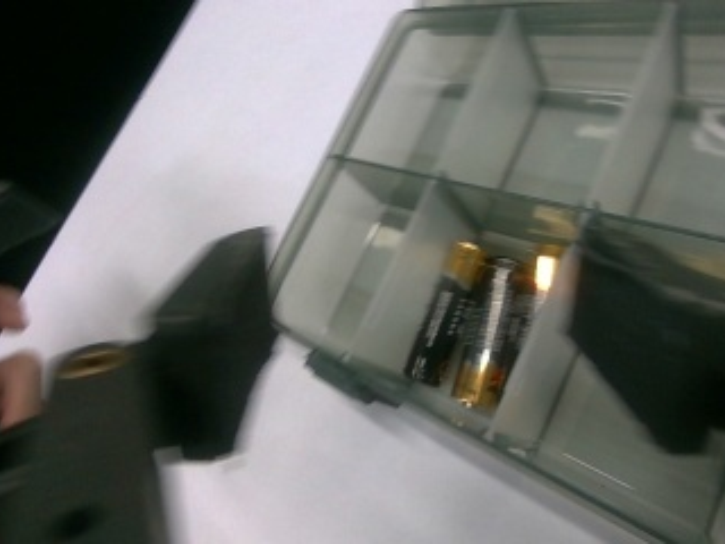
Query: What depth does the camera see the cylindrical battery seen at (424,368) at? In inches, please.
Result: about 6.5 in
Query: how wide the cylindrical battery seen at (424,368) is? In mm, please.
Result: about 12 mm
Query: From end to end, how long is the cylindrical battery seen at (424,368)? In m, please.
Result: about 0.048 m
